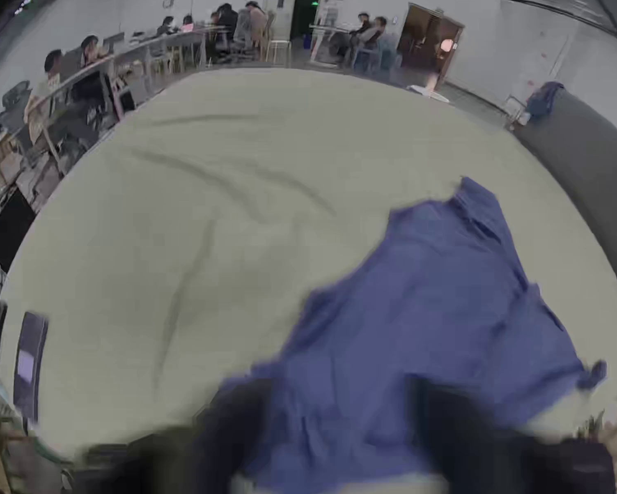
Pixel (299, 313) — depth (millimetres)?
I'd estimate 259 millimetres.
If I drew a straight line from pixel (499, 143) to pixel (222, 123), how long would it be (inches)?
The distance is about 46.3 inches.
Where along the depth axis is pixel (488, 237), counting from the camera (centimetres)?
Around 34.5 centimetres.
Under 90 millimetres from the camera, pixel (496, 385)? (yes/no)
No.
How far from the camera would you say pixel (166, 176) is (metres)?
Its depth is about 0.393 metres.
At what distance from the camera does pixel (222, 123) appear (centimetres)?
53.2 centimetres from the camera.
